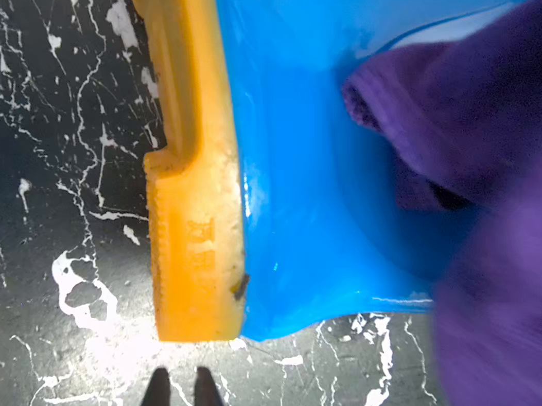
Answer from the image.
Tell me how much more distant pixel 381,350 is than pixel 17,85. Use inches.
2.9 in
Tell me how much more distant pixel 121,351 is than pixel 35,28. Use inches.
1.1 in
Which one is closer up, pixel 45,98 or pixel 115,368?
pixel 45,98
How far is pixel 120,71 from where the picture was taken? Use inches.
5.7 in
How far would I have to move to get from pixel 35,28 to pixel 120,71 in a straight line? Use inches.
1.6 in
